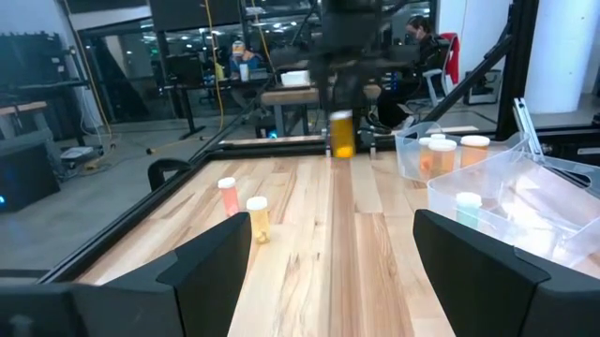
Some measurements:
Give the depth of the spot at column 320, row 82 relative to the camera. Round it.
Depth: 39 centimeters.

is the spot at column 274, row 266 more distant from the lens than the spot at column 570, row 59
nope

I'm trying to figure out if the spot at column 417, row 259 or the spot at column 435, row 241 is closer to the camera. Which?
Should be the spot at column 435, row 241.

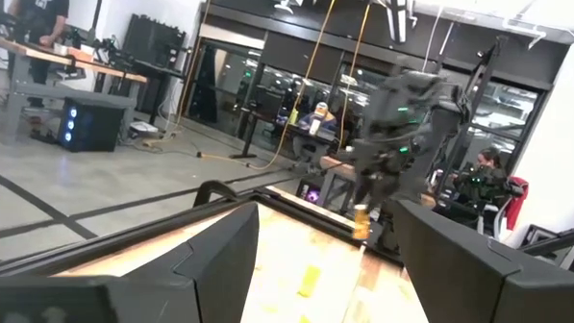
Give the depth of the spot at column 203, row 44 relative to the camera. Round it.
Depth: 451 centimeters.

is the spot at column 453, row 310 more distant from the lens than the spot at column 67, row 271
nope

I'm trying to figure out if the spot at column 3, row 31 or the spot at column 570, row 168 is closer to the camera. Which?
Should be the spot at column 3, row 31.

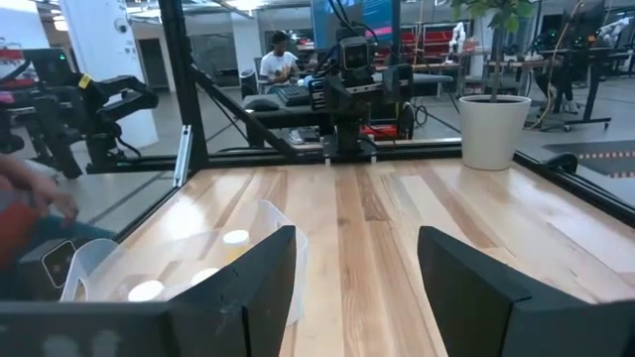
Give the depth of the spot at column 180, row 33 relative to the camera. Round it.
Depth: 58 centimeters.

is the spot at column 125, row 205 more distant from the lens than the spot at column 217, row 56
nope

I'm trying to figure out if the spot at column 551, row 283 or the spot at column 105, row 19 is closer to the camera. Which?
Should be the spot at column 551, row 283.

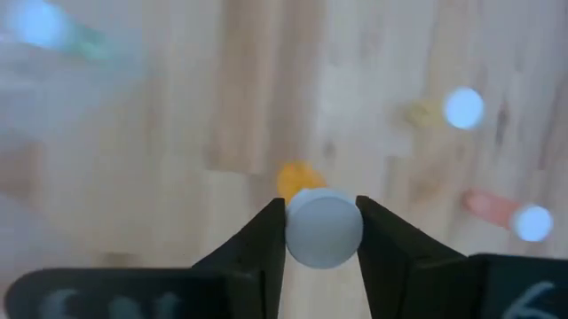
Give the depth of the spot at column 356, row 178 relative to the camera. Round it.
Depth: 25 centimeters.

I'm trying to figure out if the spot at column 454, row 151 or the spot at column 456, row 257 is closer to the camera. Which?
Should be the spot at column 456, row 257.

